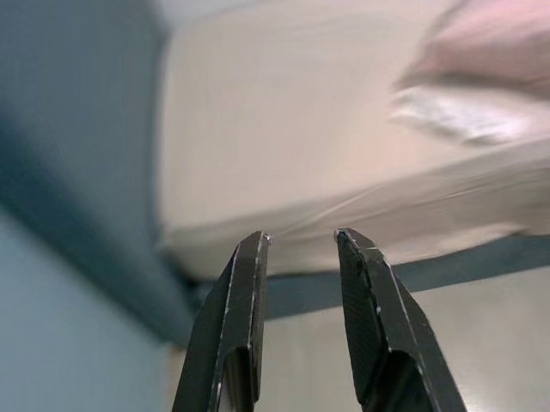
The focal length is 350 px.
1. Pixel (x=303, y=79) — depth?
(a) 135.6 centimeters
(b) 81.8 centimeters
b
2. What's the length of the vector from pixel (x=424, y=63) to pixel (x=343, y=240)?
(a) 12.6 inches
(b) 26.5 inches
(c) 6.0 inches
b
